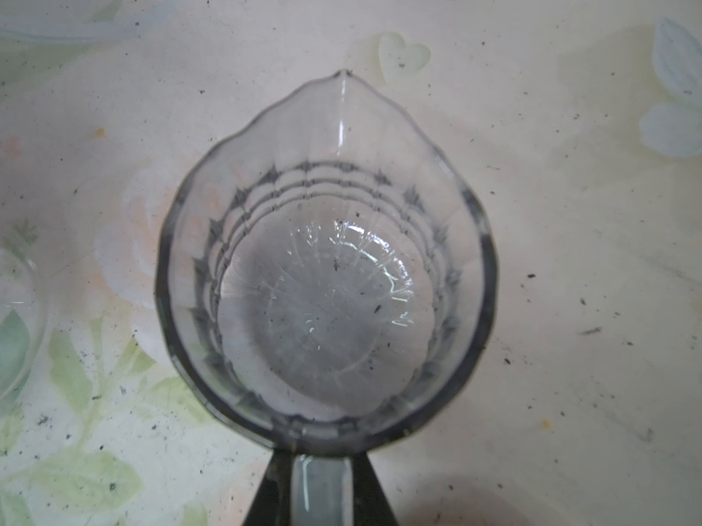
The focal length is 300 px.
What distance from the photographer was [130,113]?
0.590 feet

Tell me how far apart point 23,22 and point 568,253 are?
1.248ft

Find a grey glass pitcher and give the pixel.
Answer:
(325, 282)

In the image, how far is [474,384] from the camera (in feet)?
0.510

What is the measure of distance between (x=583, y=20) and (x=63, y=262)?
345 millimetres

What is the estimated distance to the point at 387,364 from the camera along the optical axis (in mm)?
155

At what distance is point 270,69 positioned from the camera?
19.1 cm

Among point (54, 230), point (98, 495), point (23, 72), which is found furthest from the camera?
point (23, 72)

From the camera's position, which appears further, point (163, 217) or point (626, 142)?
point (626, 142)

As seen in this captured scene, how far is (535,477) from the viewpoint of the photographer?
5.82 inches

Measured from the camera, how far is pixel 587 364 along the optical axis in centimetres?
16.1

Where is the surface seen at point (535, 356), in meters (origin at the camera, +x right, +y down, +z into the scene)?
(0.093, 0.045, 0.160)

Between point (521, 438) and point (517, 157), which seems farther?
point (517, 157)

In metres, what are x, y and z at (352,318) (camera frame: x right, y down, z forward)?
(0.000, 0.028, 0.157)

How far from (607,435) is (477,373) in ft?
0.213

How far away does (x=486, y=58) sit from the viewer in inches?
7.80

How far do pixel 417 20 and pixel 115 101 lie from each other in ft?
0.662

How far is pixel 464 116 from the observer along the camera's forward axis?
189mm
